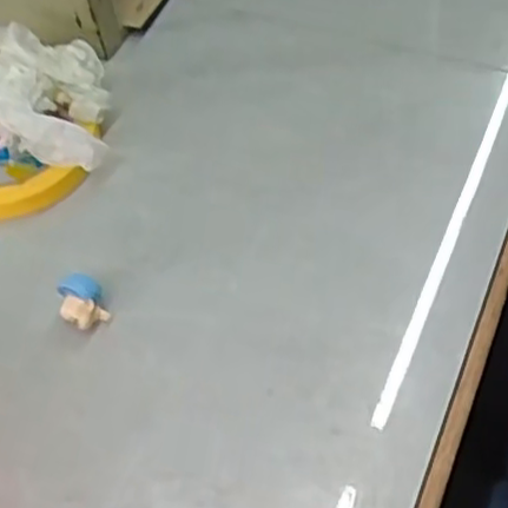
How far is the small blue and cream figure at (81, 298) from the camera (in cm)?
42.4
